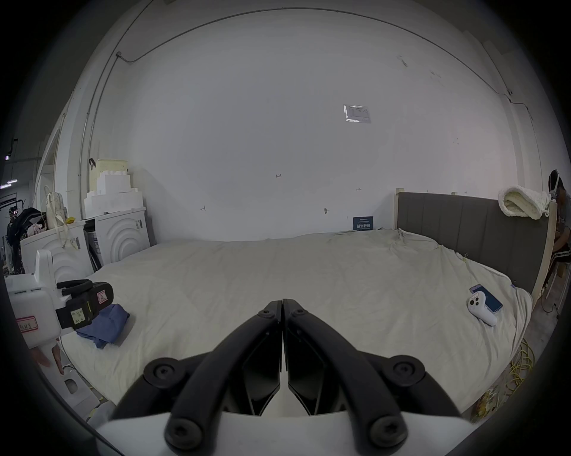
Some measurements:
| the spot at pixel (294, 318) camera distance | 78 millimetres |
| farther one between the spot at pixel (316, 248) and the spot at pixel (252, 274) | the spot at pixel (316, 248) |
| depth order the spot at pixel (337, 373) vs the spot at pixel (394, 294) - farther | the spot at pixel (394, 294) |
